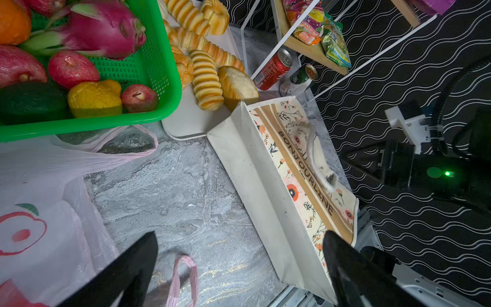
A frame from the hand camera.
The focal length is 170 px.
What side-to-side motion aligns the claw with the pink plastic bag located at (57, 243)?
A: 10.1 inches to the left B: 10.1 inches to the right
A
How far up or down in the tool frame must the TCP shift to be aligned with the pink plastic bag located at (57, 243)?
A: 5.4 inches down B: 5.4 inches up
A
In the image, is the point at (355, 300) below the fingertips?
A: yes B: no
A
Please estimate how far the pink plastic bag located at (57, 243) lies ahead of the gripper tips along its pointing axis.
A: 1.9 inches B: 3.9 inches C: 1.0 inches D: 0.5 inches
B
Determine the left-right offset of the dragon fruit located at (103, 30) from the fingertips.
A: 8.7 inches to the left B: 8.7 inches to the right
A
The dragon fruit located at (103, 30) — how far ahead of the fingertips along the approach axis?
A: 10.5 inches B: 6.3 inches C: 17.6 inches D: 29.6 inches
A
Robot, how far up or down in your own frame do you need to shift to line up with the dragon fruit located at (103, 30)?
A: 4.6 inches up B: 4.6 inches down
A
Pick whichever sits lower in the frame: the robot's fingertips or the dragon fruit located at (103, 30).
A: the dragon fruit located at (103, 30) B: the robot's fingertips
B
